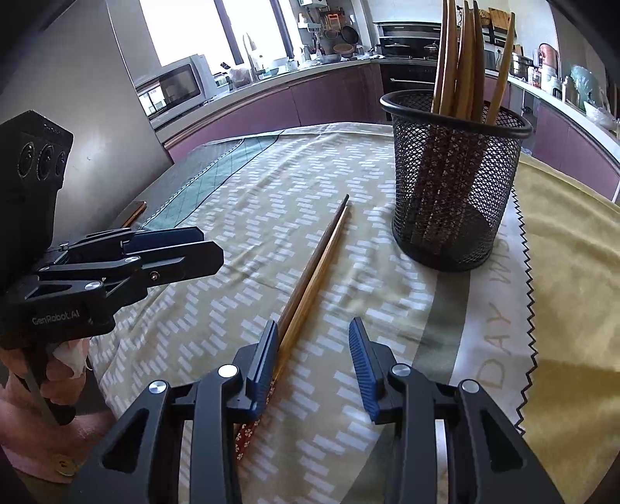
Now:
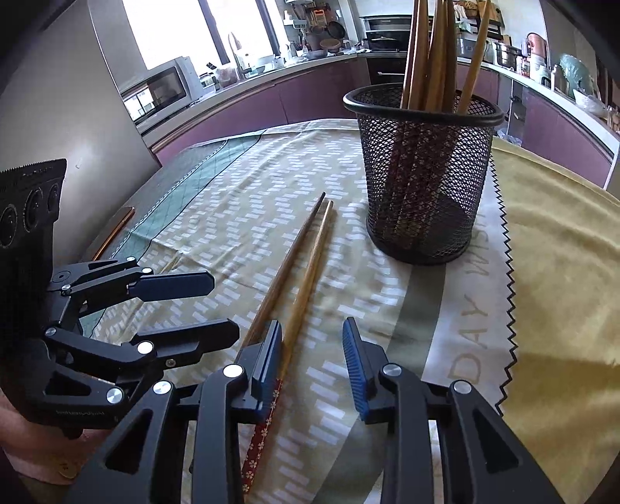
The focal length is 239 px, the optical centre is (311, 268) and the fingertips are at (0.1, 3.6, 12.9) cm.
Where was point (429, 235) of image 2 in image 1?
[456, 242]
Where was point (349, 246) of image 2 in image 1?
[376, 249]
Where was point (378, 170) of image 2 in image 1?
[408, 174]
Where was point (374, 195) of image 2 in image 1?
[403, 200]
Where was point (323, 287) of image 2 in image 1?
[350, 290]
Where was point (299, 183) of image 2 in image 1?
[321, 185]
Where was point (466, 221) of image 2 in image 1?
[491, 230]
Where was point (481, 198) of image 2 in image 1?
[505, 208]
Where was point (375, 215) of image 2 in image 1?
[403, 219]
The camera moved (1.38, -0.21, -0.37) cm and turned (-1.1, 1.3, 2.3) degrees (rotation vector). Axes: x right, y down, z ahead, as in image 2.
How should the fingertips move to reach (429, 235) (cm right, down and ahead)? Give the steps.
In image 1: (456, 242)
Lens distortion: too large to triangulate
Depth ≈ 12.5 cm
Right of the camera ≈ 6.8 cm
Down from the camera ≈ -1.9 cm
From the fingertips = (right, down, depth) - fingertips = (6.8, -1.9, 12.5) - (0.1, 3.6, 12.9) = (6.7, -5.5, -0.4) cm
Is that point where the fingertips would close? no
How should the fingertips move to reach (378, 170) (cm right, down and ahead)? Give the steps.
In image 1: (408, 174)
Lens distortion: too large to triangulate
Depth ≈ 11.4 cm
Right of the camera ≈ 3.5 cm
Down from the camera ≈ -5.1 cm
From the fingertips = (right, down, depth) - fingertips = (3.5, -5.1, 11.4) - (0.1, 3.6, 12.9) = (3.4, -8.7, -1.5) cm
Is that point where the fingertips would close? no
